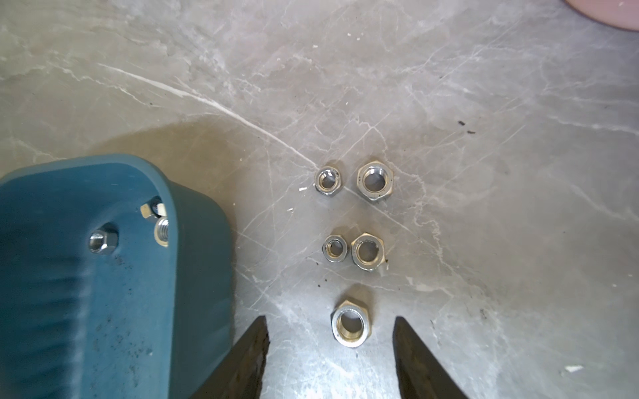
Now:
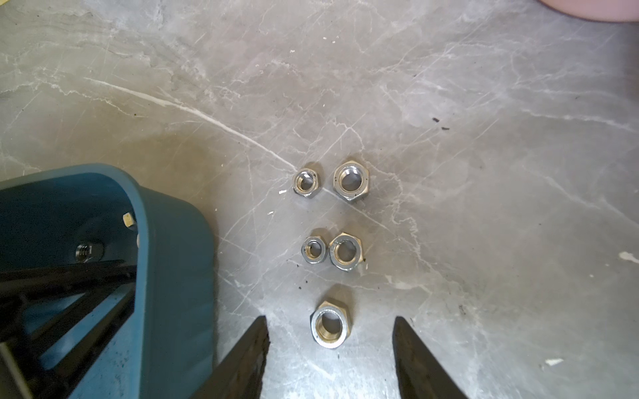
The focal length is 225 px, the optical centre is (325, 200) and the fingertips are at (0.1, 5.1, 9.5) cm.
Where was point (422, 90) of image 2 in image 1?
[448, 92]
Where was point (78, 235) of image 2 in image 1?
[92, 224]
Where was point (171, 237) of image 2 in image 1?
[196, 232]
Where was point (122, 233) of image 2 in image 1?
[138, 224]
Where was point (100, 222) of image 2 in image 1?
[115, 211]
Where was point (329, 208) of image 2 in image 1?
[350, 207]
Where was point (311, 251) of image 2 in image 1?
[331, 249]
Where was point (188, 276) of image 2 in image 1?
[211, 270]
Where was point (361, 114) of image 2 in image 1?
[385, 114]
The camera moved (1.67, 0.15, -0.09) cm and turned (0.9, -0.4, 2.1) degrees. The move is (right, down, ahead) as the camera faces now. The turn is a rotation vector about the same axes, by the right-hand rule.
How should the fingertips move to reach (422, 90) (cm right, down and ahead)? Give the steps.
Same point in image 1: (448, 92)
Lens distortion: small
Corrected for the turn = (448, 92) rotated by (-0.9, 0.4, -2.1) degrees = (445, 91)
Parallax in x = 445 - 422 = 23 px
Pixels from centre = 445 - 325 = 120 px
Depth = (focal length · move right - pixels from centre · move ahead) / parallax = (225 · 1.67 - 120 · (-0.09)) / 23 = (375.75 - (-10.8)) / 23 = 386.55 / 23 = 16.8 cm
Right of the camera ≈ 7.2 cm
Down from the camera ≈ -7.7 cm
Offset = (right, down, depth) - fingertips = (7.2, -7.7, 16.8) - (0.1, 5.1, 9.5) = (7.1, -12.8, 7.3) cm
Would the fingertips close on that exact spot? no
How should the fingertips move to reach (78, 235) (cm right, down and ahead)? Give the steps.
Same point in image 1: (92, 224)
Lens distortion: small
Corrected for the turn = (92, 224) rotated by (-0.9, 0.4, -2.1) degrees = (96, 236)
Parallax in x = 96 - 78 = 18 px
Pixels from centre = 96 - 325 = -229 px
Depth = (focal length · move right - pixels from centre · move ahead) / parallax = (225 · 1.67 - (-229) · (-0.09)) / 18 = (375.75 - 20.61) / 18 = 355.14 / 18 = 19.7 cm
Right of the camera ≈ -21.8 cm
Down from the camera ≈ 2.9 cm
Offset = (right, down, depth) - fingertips = (-21.8, 2.9, 19.7) - (0.1, 5.1, 9.5) = (-21.9, -2.2, 10.2) cm
Would the fingertips close on that exact spot? no
